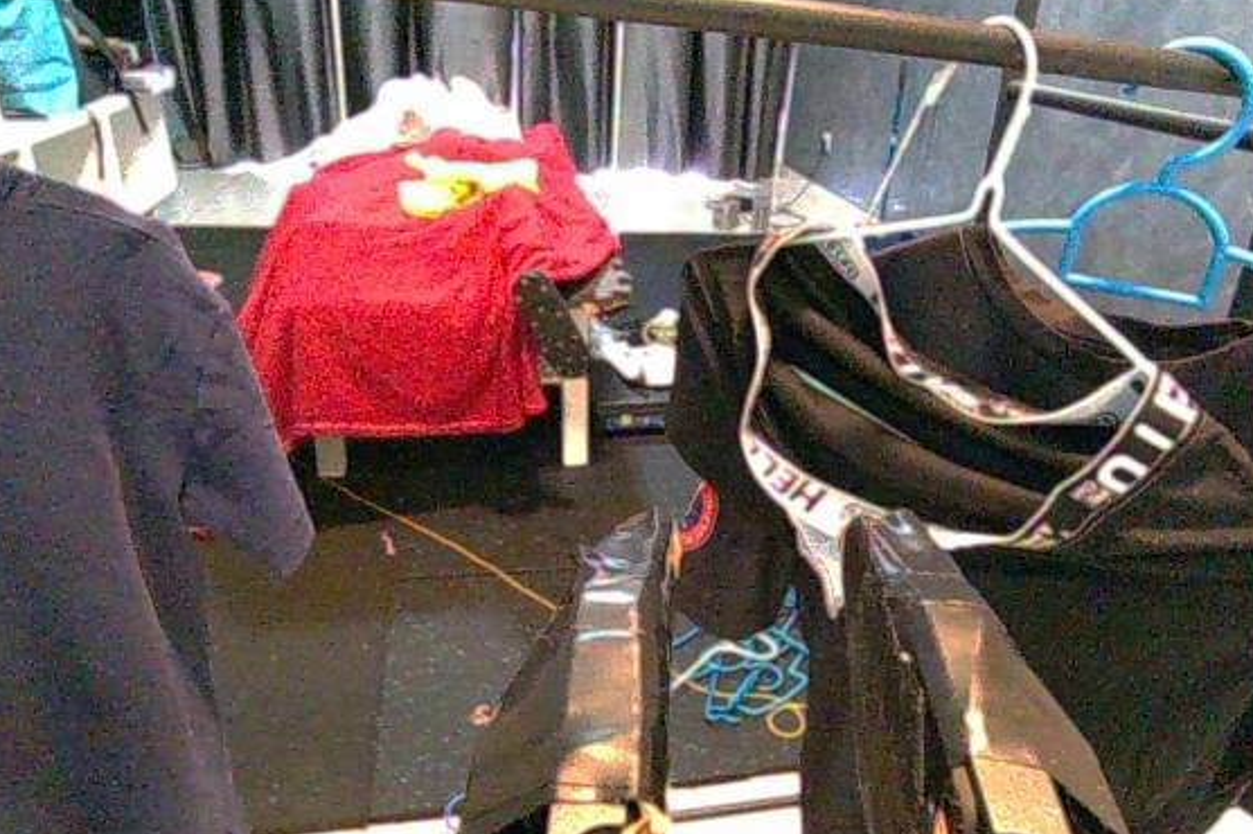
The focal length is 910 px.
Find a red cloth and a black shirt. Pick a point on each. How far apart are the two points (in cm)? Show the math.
Red cloth: pixel (377, 287), depth ≈ 134.1 cm
Black shirt: pixel (107, 415), depth ≈ 44.5 cm
Offset across the image ≈ 25.6 cm
Depth offset = 134.1 − 44.5 = 89.6 cm
Straight-line distance = √(offset across the image² + depth offset²) = √(25.6² + 89.6²) = 93.2 cm
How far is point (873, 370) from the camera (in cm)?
46.3
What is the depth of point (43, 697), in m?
0.452
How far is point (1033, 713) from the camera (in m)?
0.071
